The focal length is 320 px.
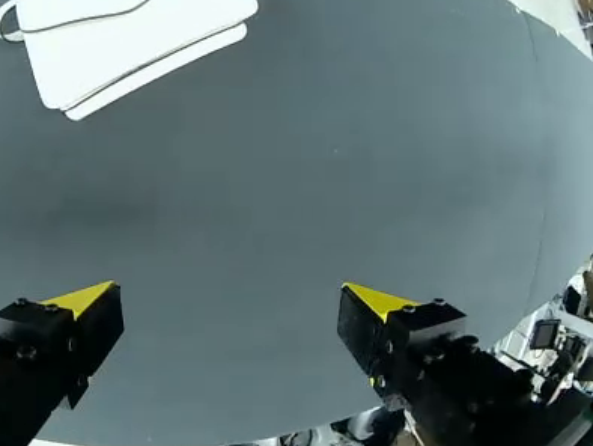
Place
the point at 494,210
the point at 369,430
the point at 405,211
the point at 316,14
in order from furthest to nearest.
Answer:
the point at 369,430
the point at 494,210
the point at 405,211
the point at 316,14

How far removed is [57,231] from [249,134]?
0.734 ft

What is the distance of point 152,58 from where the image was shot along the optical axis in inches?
8.01

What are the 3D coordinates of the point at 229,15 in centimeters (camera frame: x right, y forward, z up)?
(-4.9, 21.8, 17.0)

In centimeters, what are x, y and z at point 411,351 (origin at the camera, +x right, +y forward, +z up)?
(3.3, 7.9, -3.6)

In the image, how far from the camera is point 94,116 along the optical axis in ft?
0.82

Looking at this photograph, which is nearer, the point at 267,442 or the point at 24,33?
the point at 24,33

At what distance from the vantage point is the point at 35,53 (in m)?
0.17

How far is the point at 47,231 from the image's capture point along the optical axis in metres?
0.25

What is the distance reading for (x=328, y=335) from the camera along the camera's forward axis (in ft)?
1.28

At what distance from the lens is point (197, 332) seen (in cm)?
33.0

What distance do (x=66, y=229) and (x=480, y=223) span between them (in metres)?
0.56

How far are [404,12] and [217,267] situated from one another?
1.316 ft

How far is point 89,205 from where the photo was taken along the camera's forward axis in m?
0.27

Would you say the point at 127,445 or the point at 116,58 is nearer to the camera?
the point at 116,58

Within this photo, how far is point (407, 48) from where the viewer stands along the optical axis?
356mm

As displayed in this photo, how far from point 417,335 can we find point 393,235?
1.069 ft

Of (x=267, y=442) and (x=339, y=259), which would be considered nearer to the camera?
(x=339, y=259)

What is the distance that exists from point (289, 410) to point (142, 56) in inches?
18.02

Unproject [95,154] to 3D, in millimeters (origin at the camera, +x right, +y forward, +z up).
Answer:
(-192, 258, 63)

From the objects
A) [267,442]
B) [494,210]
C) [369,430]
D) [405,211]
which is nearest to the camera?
[405,211]

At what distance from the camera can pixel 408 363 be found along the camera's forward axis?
7.7 centimetres

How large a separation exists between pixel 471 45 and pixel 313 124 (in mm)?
330
